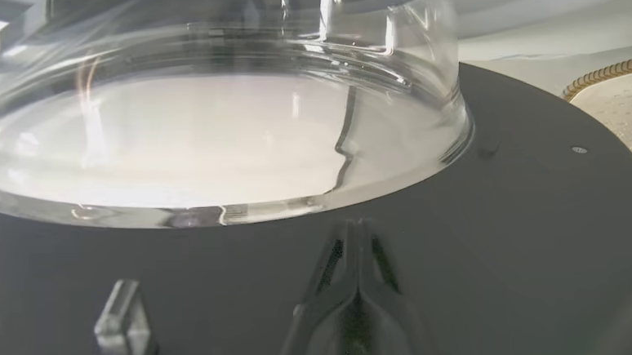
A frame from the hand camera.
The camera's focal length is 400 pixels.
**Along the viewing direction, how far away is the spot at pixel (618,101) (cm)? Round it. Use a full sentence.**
The estimated depth of the spot at pixel (618,101) from the camera is 39 cm.

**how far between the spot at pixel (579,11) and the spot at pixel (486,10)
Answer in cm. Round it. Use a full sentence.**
The spot at pixel (486,10) lies at a distance from the spot at pixel (579,11) of about 7 cm.

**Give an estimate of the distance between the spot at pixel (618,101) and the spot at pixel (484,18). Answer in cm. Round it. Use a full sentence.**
The direct distance between the spot at pixel (618,101) and the spot at pixel (484,18) works out to 17 cm.

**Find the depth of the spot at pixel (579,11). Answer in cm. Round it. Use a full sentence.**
The depth of the spot at pixel (579,11) is 31 cm.

